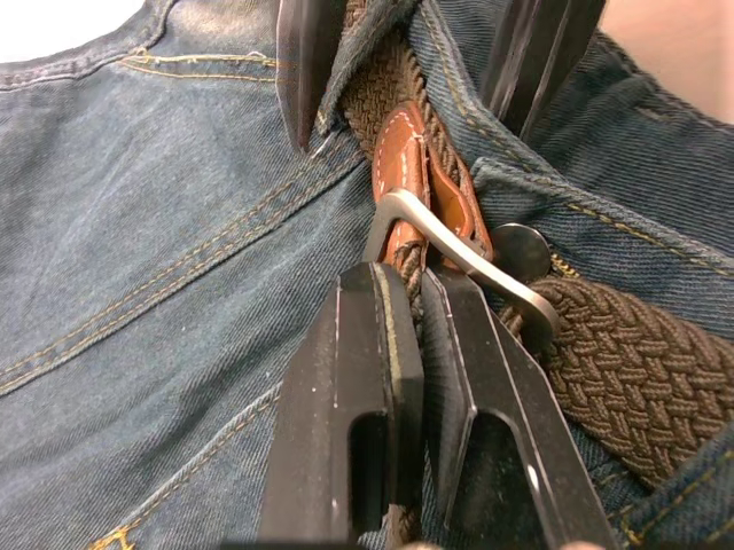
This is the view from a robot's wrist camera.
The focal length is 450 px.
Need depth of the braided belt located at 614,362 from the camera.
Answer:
About 7.7 cm
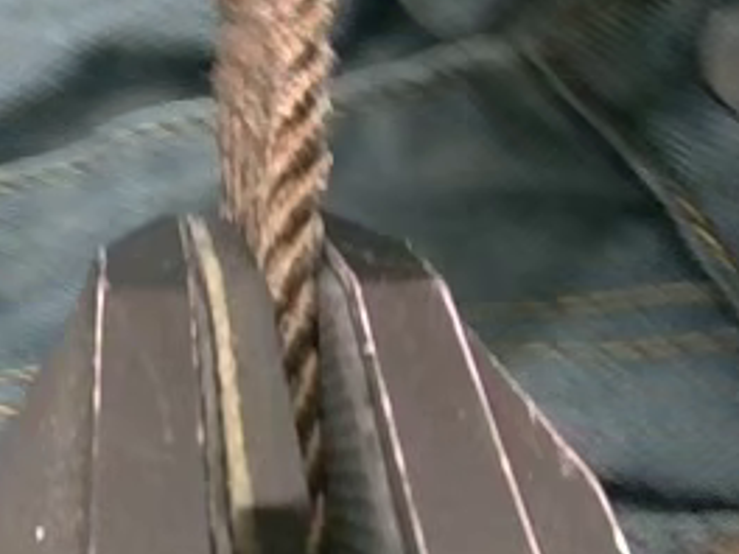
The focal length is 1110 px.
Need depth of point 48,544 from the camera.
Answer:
About 5.9 cm
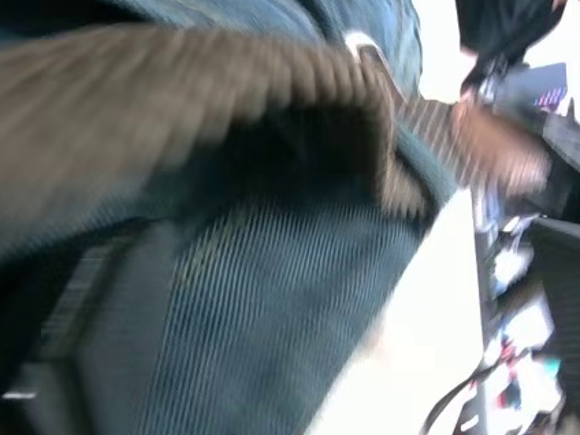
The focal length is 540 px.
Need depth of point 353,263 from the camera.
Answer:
About 14.2 cm
